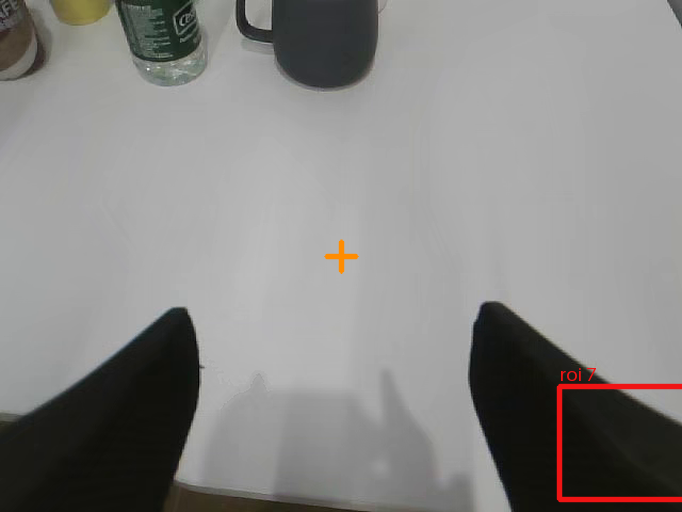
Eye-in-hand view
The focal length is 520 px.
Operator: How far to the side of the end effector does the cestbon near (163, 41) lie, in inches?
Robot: Best guess: 5.0 inches to the left.
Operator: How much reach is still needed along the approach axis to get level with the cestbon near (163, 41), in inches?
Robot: About 13.0 inches along the axis.
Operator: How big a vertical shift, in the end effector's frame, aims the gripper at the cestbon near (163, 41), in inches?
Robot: Nudge it 1.7 inches up.
